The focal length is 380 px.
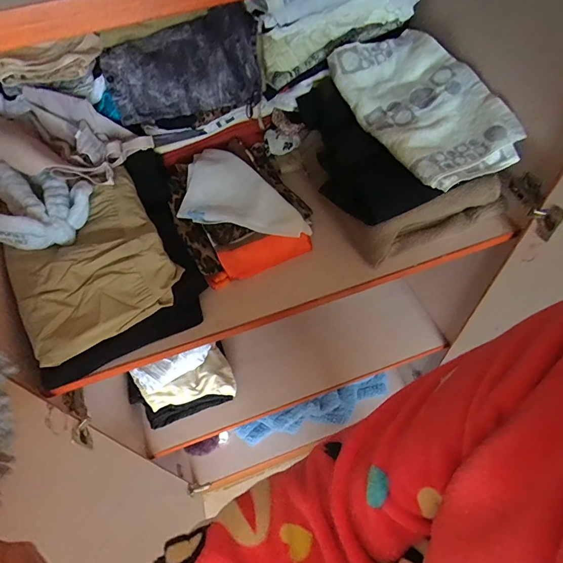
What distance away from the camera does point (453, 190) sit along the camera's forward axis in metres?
0.618

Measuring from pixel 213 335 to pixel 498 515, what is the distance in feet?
1.517

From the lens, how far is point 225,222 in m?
0.675

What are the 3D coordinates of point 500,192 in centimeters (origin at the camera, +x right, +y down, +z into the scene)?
(37.9, -15.4, 65.7)

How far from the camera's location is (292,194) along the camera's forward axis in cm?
73.3

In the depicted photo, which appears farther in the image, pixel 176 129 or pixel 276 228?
pixel 176 129

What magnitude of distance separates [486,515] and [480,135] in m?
0.593

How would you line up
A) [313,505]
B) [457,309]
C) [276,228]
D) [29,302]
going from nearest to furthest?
[313,505] < [29,302] < [276,228] < [457,309]

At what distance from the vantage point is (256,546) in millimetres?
309

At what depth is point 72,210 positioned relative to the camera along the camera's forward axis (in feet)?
1.949

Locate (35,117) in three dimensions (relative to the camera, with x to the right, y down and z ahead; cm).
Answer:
(-42.9, -28.5, 66.3)

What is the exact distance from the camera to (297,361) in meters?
1.071

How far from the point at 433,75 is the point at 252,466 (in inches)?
52.06

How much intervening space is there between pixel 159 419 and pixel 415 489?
2.638 feet

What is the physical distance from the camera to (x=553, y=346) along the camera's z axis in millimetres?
197

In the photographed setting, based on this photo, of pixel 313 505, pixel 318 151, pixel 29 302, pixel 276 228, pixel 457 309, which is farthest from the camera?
pixel 457 309

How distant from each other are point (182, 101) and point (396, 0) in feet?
1.419

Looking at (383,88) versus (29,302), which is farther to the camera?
(383,88)

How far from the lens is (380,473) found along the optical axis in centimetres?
28.9

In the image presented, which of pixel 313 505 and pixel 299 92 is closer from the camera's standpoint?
pixel 313 505

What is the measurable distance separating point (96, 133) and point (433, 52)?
0.634 metres

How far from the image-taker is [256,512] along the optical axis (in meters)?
0.333

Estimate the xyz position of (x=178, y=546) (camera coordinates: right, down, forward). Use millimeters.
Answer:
(-82, 212, 304)
